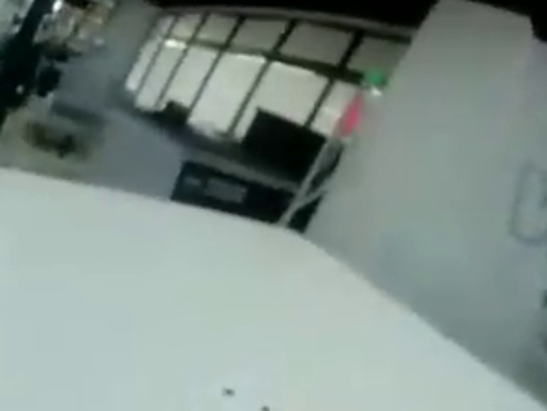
The camera's distance to point (141, 289) comes out to 1.3 feet.
Seen from the camera, point (335, 213) lies at a depth of 9.4 feet.
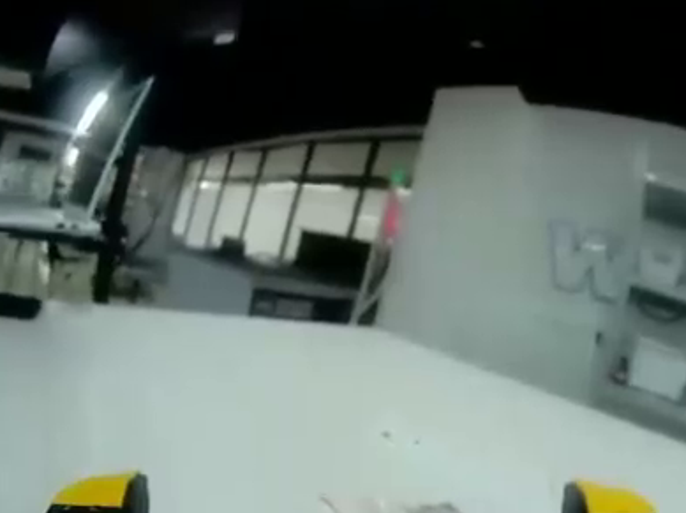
The camera's distance to the white table at (198, 404) comes out to 1.1 feet.
Seen from the camera, point (37, 342) lies at a depth of 1.0 feet.
